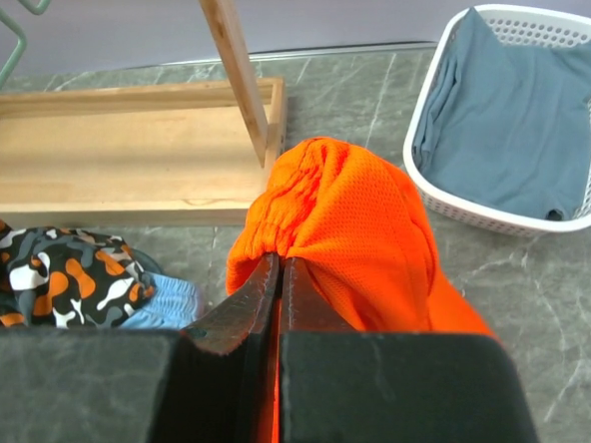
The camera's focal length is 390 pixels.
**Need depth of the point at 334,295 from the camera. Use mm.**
~142 mm

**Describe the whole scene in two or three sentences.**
Looking down past the dark gripper jaws, there's a bright orange cloth bunched up at their tips. A light wooden tray-like frame with an upright post is at the upper left, and a patterned cloth in black, orange and white lies below it next to something light blue. At the upper right, a white plastic basket holds a blue-grey cloth, all on a grey marbled floor.

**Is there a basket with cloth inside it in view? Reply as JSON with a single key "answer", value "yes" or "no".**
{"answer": "yes"}

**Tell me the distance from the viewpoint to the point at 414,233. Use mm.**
~164 mm

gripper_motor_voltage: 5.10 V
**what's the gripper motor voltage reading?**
5.10 V

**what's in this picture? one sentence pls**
A dark gripper is over a bright orange piece of fabric, with a wooden frame, a white basket and some other cloth on a grey marbled floor around it.

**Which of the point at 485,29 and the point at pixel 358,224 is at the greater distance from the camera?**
The point at 485,29

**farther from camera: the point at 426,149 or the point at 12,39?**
The point at 12,39

